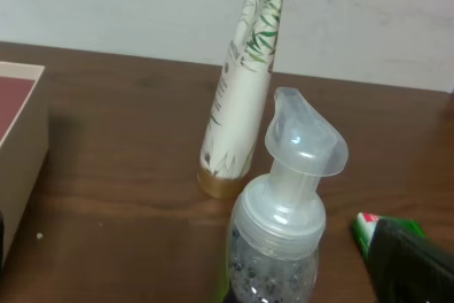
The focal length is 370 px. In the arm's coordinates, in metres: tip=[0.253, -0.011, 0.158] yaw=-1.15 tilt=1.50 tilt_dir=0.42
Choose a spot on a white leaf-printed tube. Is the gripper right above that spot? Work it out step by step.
White leaf-printed tube: pixel (237, 108)
Going straight down, the gripper lands: below the picture
Gap right in the picture: about 0.048 m
Gap up in the picture: about 0.200 m
Picture right, in the arm's axes = (cos(yaw), sin(yaw)) = (cos(-1.15), sin(-1.15)) = (0.408, -0.913)
Picture up, in the arm's axes = (-sin(yaw), cos(yaw)) = (0.913, 0.408)
Move = gap right * picture right + gap up * picture up = 0.048 * (0.408, -0.913) + 0.200 * (0.913, 0.408) = (0.202, 0.038) m
Goal = tip + move = (0.253, -0.011) + (0.202, 0.038) = (0.455, 0.027) m
Length of the move = sqrt(0.202^2 + 0.038^2) = 0.206 m
Lined up (within 0.02 m)? 0.206 >= 0.02, so no
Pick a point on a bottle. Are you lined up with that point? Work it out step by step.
Bottle: pixel (278, 215)
Going straight down, the gripper lands: below the picture
Gap right in the picture: about 0.045 m
Gap up in the picture: about 0.057 m
Picture right, in the arm's axes = (cos(yaw), sin(yaw)) = (cos(-1.15), sin(-1.15)) = (0.408, -0.913)
Picture up, in the arm's axes = (-sin(yaw), cos(yaw)) = (0.913, 0.408)
Move = gap right * picture right + gap up * picture up = 0.045 * (0.408, -0.913) + 0.057 * (0.913, 0.408) = (0.070, -0.018) m
Goal = tip + move = (0.253, -0.011) + (0.070, -0.018) = (0.323, -0.029) m
Length of the move = sqrt(0.070^2 + (-0.018)^2) = 0.072 m
Lined up (within 0.02 m)? 0.072 >= 0.02, so no
